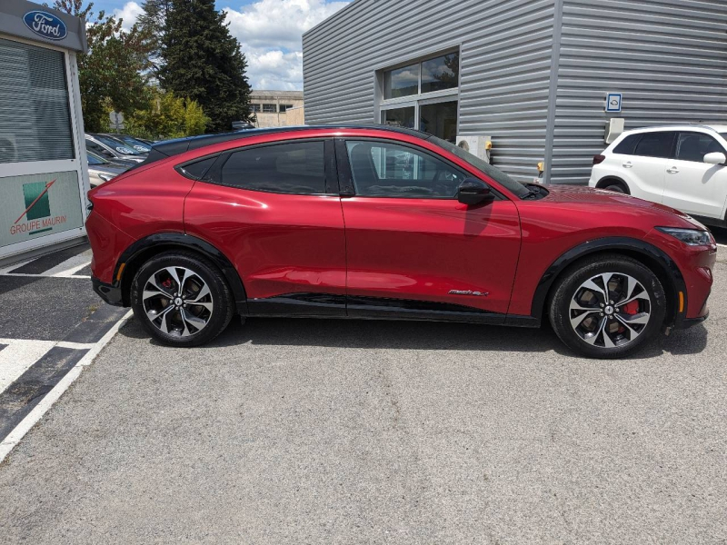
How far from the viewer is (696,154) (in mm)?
7664

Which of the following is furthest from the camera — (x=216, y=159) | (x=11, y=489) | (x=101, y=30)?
(x=101, y=30)

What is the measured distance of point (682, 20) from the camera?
9758 millimetres

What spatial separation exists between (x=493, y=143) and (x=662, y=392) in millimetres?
8099

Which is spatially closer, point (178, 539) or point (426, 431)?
point (178, 539)

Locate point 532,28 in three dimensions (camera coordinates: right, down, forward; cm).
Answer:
(289, -418, 935)

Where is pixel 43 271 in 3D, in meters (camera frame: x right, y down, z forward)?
(-3.77, -0.02, 6.42)

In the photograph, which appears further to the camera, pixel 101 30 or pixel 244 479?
pixel 101 30

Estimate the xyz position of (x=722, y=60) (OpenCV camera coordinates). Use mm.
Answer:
(6796, -4012, 10312)

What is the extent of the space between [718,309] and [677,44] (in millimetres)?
7054

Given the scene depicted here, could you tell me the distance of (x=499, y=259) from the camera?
12.3 ft

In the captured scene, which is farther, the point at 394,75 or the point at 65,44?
the point at 394,75

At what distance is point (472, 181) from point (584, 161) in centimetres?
689

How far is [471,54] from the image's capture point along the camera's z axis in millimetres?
10953

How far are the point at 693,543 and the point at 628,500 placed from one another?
0.30 m

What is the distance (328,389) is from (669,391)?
2.12m

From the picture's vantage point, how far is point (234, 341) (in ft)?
14.0

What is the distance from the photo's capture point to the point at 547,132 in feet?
30.5

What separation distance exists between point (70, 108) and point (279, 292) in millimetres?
5578

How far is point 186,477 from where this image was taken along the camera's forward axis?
8.52ft

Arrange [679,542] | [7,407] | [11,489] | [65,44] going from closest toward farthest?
[679,542]
[11,489]
[7,407]
[65,44]

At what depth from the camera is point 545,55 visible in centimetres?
912

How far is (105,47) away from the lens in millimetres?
21891
